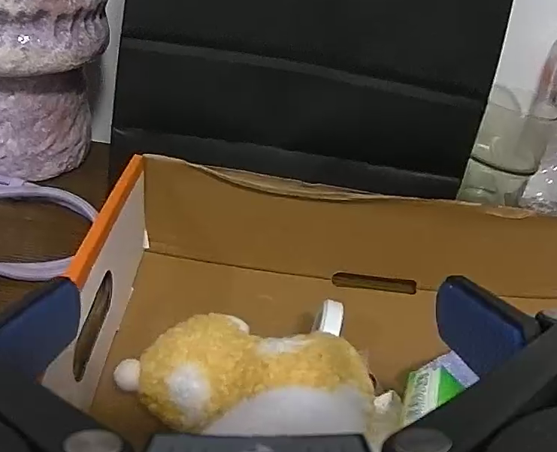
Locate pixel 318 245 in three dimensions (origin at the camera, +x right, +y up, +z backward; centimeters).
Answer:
(2.5, -1.3, -35.6)

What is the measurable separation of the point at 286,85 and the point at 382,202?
0.327ft

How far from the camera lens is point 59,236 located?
0.36 m

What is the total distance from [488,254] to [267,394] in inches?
8.69

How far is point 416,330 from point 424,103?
0.15 m

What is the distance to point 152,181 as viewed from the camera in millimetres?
333

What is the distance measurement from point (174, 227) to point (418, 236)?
0.15 meters

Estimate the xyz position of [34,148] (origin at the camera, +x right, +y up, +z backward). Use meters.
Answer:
(-0.184, 0.055, -0.392)

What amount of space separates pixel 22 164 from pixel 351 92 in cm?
24.9

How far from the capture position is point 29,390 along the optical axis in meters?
0.07

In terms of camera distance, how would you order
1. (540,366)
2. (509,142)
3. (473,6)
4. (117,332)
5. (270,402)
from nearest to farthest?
1. (540,366)
2. (270,402)
3. (117,332)
4. (473,6)
5. (509,142)

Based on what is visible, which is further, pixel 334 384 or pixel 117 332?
pixel 117 332

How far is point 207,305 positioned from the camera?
1.088 ft

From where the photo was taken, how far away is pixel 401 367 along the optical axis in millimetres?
313

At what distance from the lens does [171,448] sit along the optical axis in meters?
0.06

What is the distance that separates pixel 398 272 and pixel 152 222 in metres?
0.16

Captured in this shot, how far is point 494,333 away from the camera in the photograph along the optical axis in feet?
0.37

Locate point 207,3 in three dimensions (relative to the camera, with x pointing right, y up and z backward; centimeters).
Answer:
(-4.4, 13.8, -32.9)

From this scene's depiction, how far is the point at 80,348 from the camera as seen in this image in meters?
0.23

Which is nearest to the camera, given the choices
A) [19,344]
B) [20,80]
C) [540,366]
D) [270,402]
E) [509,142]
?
[540,366]

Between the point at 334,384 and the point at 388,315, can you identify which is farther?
the point at 388,315

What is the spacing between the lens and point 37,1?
12.56 inches

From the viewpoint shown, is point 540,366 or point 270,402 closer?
point 540,366
